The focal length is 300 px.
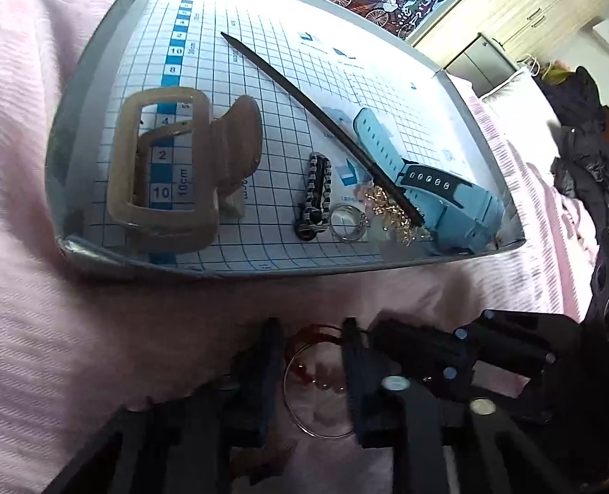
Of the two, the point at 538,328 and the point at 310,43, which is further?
the point at 310,43

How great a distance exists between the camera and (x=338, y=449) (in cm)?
9.8

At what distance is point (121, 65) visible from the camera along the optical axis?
0.380 feet

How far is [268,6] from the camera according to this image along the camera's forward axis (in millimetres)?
198

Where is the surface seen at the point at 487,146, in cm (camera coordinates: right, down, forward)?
(20.6, -11.4, 27.3)

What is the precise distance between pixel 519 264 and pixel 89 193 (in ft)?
1.188

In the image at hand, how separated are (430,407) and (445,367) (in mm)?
75

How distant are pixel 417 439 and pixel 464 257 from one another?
127mm

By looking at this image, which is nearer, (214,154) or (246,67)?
(214,154)

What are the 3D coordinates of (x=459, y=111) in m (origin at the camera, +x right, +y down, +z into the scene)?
(0.187, -0.166, 0.295)

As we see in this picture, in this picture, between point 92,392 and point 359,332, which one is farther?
point 359,332

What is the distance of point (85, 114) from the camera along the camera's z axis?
86 millimetres

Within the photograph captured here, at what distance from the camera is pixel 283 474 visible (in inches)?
3.39

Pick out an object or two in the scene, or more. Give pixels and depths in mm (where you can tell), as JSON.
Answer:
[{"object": "silver ring", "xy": [349, 222]}, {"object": "black chain", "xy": [315, 197]}, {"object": "black hair stick", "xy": [307, 104], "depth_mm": 157}, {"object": "hoop", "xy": [316, 434]}, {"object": "red bracelet", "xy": [317, 327]}, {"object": "blue watch", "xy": [441, 197], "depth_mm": 156}]

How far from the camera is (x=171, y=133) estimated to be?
0.370 ft

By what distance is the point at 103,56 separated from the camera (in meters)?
0.095

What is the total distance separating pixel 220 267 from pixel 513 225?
28.4cm

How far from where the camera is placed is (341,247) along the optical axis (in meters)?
0.149
